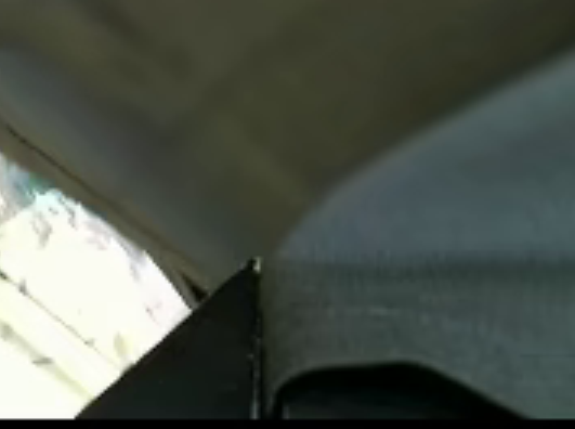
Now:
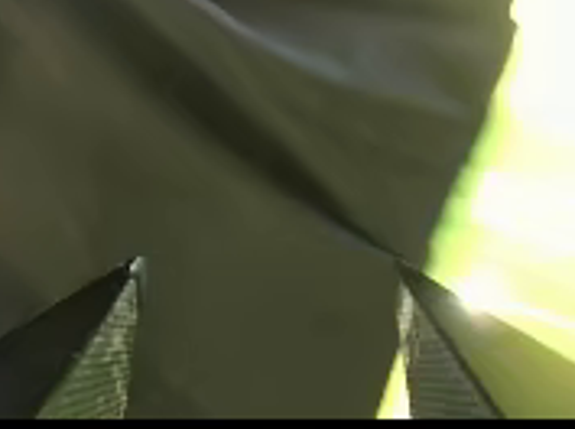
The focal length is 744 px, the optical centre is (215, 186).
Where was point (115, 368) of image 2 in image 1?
on the gripper
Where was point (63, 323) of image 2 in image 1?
on the gripper
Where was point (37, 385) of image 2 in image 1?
on the gripper
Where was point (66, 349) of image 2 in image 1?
on the gripper
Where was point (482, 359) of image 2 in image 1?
on the gripper
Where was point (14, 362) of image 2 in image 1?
on the gripper
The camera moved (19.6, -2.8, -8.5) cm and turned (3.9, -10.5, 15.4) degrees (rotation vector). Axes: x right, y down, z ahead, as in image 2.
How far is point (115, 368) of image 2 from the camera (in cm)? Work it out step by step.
Same point in image 1: it moves with the camera, so can't triangulate
Depth ≈ 15.6 cm
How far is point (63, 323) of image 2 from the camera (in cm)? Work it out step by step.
Same point in image 1: it moves with the camera, so can't triangulate
Depth ≈ 13.6 cm
